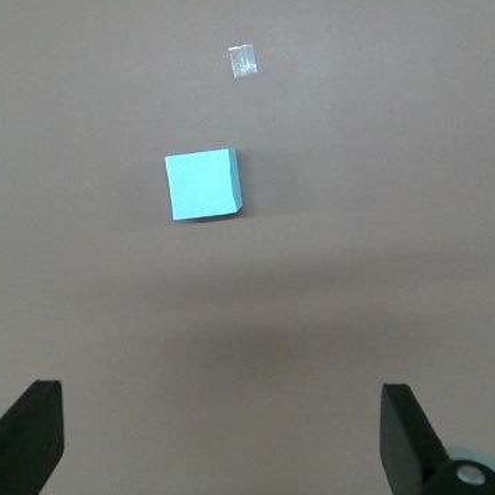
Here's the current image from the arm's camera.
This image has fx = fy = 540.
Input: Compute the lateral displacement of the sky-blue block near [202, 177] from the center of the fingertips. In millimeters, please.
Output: 42 millimeters to the left.
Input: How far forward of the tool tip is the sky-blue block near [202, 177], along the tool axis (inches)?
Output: 13.6 inches.
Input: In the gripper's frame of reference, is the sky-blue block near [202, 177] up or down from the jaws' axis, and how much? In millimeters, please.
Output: 44 millimeters up.
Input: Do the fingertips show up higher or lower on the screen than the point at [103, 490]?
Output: Higher.
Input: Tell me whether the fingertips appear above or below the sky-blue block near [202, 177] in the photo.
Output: Below.
